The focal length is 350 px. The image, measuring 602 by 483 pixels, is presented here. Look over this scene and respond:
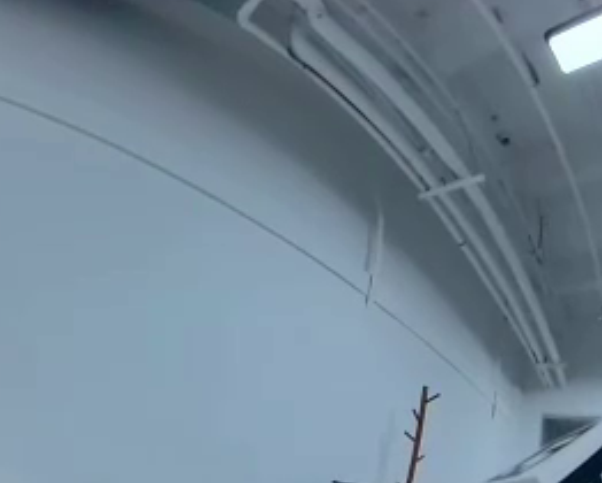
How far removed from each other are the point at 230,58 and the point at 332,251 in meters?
1.141

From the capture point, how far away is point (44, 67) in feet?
3.755

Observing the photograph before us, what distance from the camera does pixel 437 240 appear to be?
301.4 cm

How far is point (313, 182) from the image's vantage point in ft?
6.597

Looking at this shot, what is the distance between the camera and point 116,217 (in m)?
1.145

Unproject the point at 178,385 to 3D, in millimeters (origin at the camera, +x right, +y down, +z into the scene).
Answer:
(-412, 499, 1105)

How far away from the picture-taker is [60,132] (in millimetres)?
1102

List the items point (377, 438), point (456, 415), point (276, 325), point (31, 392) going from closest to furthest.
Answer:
point (31, 392) < point (276, 325) < point (377, 438) < point (456, 415)

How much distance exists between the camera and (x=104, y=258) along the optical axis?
3.485 ft

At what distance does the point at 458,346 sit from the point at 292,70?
232.5 centimetres

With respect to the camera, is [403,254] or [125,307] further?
[403,254]

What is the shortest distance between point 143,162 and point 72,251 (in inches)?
18.89

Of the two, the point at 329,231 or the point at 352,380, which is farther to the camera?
the point at 329,231

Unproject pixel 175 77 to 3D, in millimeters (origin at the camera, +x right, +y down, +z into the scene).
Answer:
(-509, -787, 1581)

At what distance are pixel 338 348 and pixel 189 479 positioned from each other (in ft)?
3.297

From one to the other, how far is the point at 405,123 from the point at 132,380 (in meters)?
1.794

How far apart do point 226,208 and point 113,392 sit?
0.898 meters

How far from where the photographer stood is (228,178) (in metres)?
1.585

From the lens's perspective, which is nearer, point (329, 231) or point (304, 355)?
point (304, 355)

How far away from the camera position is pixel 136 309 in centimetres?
108.7

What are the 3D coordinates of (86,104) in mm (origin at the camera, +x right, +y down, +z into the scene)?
(-760, -590, 1213)

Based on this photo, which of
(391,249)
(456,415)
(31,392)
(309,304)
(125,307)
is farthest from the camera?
(456,415)

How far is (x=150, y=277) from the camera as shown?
116.4 cm
